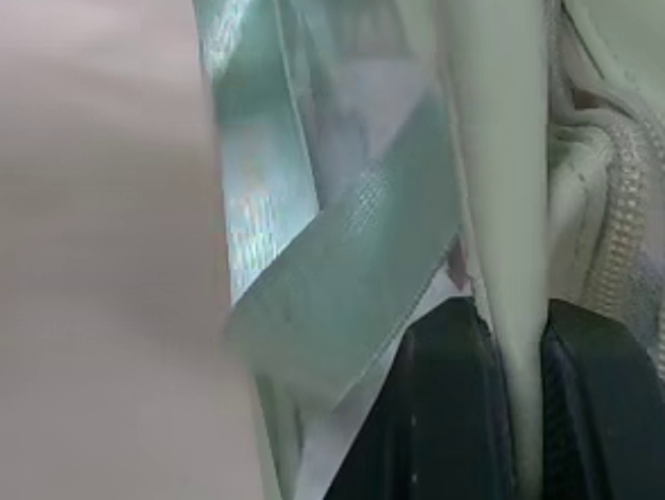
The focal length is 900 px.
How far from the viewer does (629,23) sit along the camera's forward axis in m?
0.115

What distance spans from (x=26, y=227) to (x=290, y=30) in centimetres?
11.8

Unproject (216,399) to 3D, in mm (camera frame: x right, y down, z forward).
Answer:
(-30, 39, 242)

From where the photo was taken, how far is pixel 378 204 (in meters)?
0.110

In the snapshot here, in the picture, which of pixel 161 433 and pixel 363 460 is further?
pixel 161 433

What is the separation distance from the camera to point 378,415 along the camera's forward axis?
0.245ft

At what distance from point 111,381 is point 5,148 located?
99mm

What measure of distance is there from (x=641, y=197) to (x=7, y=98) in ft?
0.869

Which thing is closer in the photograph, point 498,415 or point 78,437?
point 498,415

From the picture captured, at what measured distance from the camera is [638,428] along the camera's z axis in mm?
69

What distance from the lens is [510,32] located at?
97 mm

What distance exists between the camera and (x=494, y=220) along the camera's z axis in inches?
3.49

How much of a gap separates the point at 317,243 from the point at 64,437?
136mm

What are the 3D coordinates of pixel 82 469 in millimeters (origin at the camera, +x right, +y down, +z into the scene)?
(-61, 54, 227)

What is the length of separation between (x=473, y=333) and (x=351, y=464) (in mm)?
18

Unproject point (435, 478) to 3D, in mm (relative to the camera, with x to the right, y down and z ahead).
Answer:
(8, 17, 66)

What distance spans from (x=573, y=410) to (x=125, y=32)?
0.992 feet

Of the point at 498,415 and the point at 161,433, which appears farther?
the point at 161,433

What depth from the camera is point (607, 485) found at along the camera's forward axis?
65 mm

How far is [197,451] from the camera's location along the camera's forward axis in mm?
232

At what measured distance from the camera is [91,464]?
228mm
